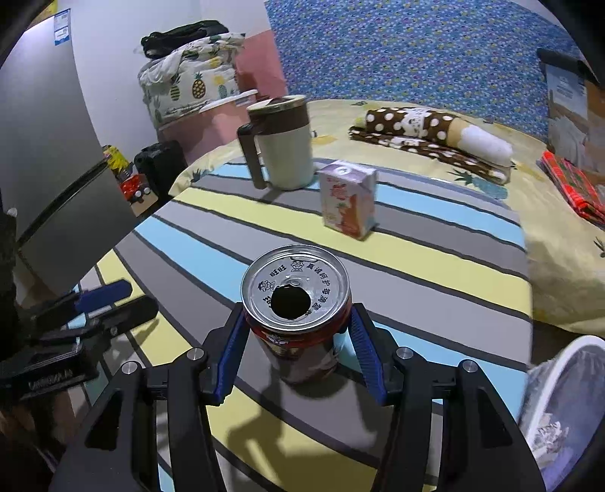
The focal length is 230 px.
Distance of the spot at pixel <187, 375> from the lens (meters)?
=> 0.063 meters
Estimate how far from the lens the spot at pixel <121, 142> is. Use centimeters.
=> 94.6 centimeters
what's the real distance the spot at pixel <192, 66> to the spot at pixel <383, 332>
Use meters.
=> 1.184 meters
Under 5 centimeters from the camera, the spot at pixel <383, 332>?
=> no
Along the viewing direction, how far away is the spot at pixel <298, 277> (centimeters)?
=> 10.3 centimeters
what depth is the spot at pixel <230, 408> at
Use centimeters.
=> 14.0 centimeters
